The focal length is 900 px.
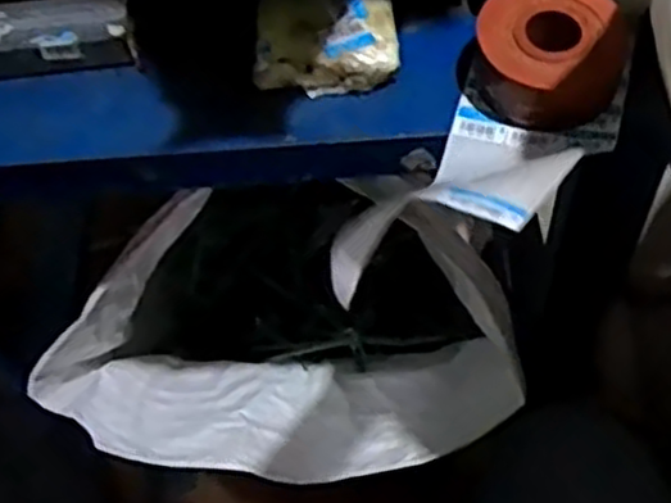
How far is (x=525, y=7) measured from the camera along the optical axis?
23.40 inches

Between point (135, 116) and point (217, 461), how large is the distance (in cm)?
34.0

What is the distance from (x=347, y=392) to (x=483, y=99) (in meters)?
0.43

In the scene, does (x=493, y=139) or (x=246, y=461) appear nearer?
(x=493, y=139)

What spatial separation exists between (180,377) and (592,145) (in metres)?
0.55

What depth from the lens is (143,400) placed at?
35.80 inches

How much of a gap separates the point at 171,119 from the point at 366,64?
137 millimetres

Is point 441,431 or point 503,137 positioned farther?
point 441,431

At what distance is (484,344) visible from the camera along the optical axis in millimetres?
994

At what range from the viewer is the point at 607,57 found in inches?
23.58

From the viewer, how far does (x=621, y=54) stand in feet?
1.99

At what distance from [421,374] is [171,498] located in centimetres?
29.8

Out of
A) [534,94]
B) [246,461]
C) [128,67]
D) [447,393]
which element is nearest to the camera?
[534,94]

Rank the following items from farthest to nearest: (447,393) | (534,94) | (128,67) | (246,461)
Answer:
(447,393) → (246,461) → (128,67) → (534,94)

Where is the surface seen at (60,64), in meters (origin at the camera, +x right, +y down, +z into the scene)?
(-0.191, -0.131, 0.647)

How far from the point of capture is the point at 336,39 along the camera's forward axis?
61.4cm

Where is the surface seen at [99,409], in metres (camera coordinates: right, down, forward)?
(-0.218, 0.147, 0.866)

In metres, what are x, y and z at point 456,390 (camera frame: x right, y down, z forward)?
(0.128, 0.147, 0.951)

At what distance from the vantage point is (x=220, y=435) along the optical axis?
34.32 inches

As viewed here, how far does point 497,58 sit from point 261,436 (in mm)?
466

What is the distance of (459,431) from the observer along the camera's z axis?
0.87 metres

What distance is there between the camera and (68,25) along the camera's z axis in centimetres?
63.5

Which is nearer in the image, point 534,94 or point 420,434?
point 534,94
